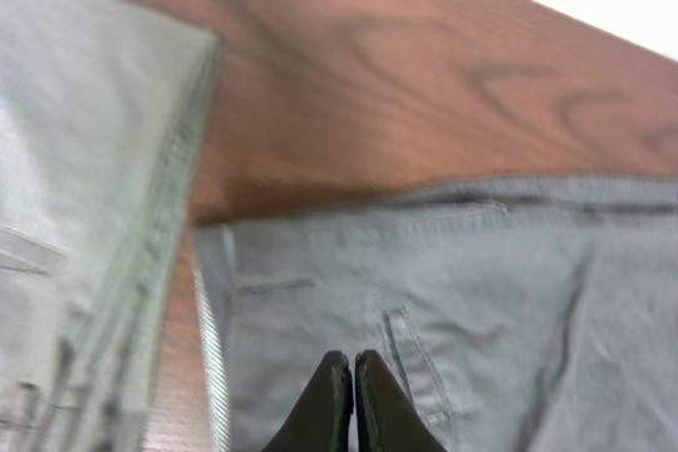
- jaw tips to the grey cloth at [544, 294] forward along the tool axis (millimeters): 193
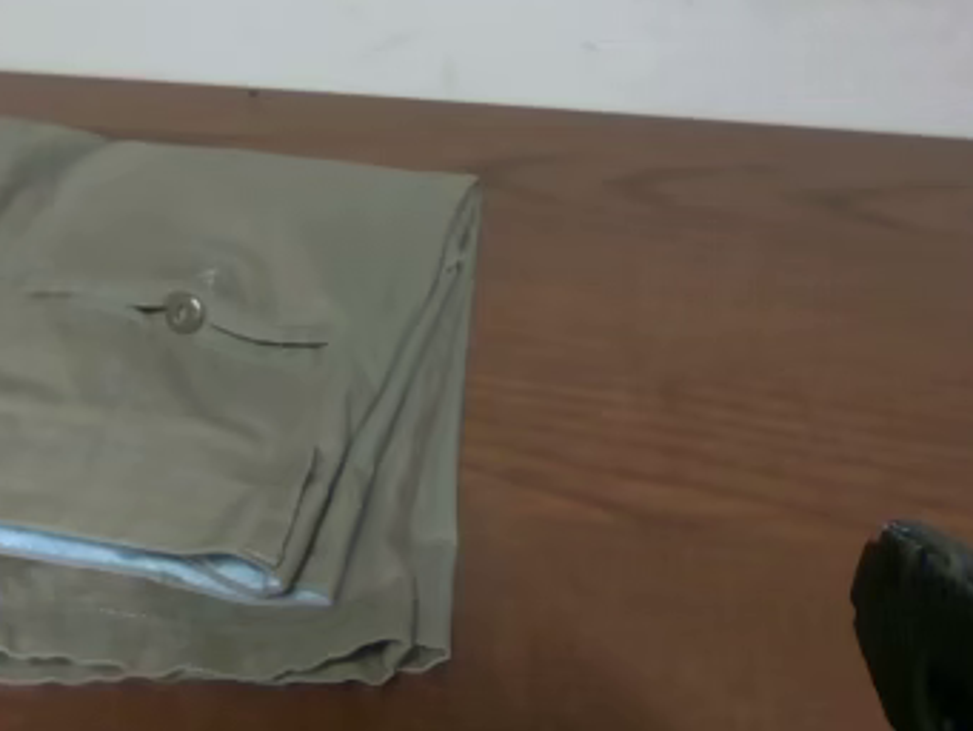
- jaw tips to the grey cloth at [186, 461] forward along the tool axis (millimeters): 169
